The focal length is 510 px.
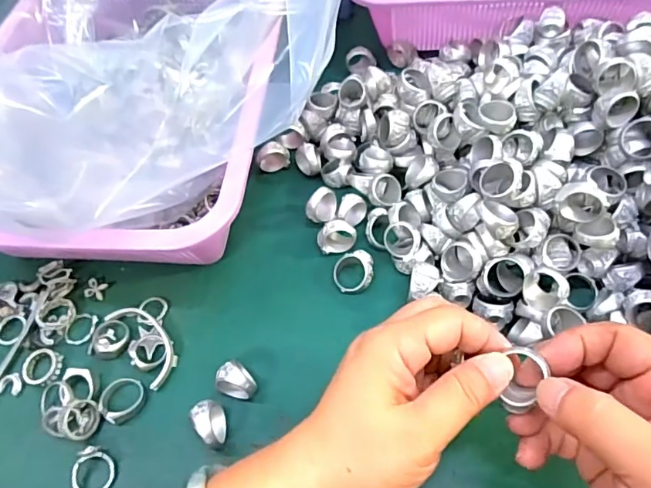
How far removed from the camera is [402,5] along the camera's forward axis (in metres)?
0.415

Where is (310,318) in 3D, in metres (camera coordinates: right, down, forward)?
(-0.010, 0.049, 0.338)

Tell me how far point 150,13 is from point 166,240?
26.4 cm

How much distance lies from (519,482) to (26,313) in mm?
331

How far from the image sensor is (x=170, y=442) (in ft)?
1.009

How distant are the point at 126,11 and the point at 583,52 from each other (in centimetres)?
39.3

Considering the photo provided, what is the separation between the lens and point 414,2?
16.39 inches

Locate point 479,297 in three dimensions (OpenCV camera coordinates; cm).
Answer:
(9.8, 3.4, 32.5)

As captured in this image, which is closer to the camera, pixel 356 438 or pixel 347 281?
pixel 356 438

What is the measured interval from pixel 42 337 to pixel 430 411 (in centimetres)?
26.4

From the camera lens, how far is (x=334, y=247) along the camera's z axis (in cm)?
36.0

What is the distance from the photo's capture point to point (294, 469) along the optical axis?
0.225 meters

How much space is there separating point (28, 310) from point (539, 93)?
1.230 ft

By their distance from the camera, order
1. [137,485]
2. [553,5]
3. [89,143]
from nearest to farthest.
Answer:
[137,485], [89,143], [553,5]

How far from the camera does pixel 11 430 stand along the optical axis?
0.316 metres

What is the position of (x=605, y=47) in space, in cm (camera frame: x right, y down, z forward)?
(18.2, -12.8, 32.6)

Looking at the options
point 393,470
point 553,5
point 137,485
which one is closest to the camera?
point 393,470

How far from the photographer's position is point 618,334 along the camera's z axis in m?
0.224

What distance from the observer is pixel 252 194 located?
0.403m

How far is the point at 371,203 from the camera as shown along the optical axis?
0.369 meters

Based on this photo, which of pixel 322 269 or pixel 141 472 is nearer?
pixel 141 472

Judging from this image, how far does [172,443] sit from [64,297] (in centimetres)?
13.2
